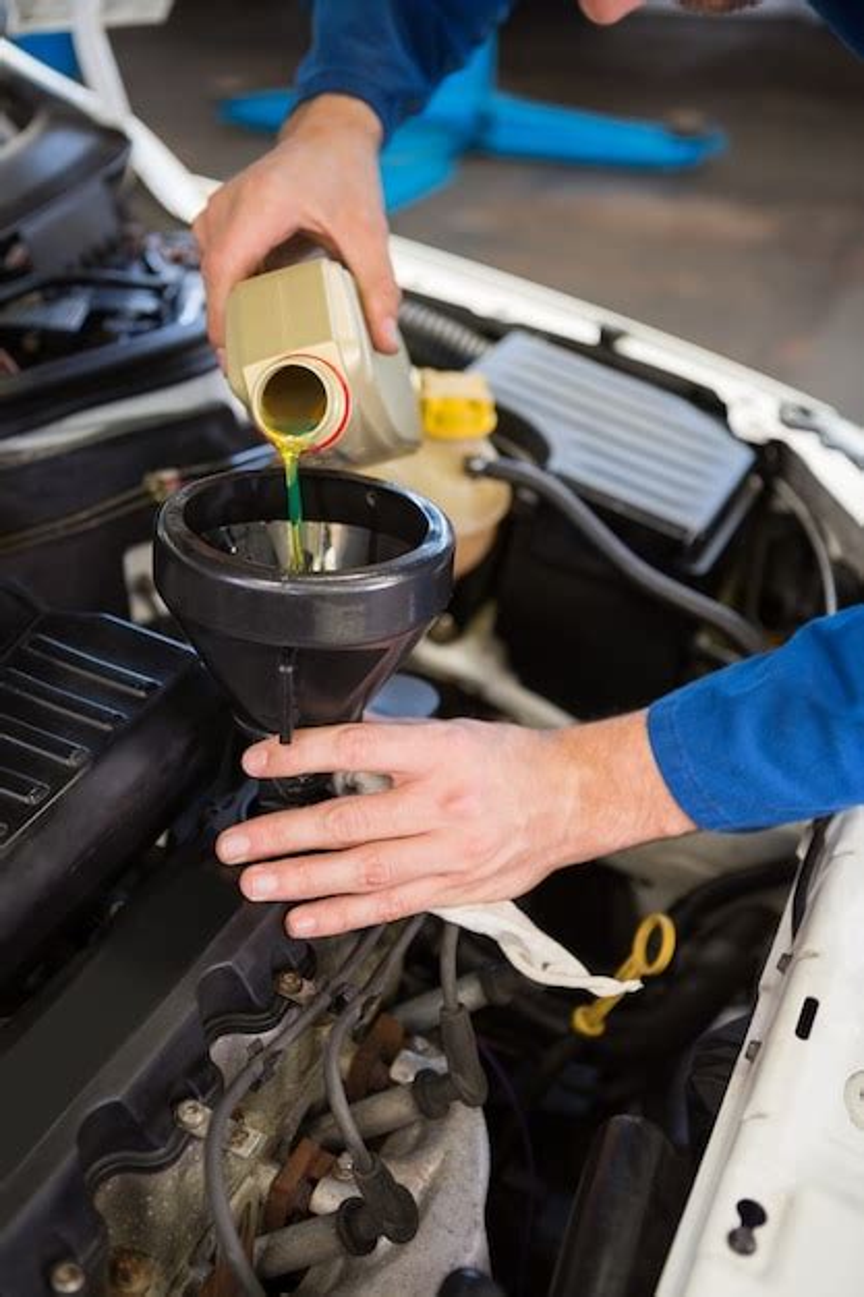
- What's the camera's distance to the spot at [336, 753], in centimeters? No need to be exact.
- The depth is 104 cm.
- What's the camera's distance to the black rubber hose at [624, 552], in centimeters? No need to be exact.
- The depth is 136 cm.
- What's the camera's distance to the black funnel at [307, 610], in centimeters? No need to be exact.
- The depth is 97 cm.
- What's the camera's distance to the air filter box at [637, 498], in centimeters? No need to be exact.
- The depth is 141 cm.
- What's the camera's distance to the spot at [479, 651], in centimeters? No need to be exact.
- The depth is 146 cm.
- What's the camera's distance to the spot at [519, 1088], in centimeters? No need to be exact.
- The depth is 130 cm.
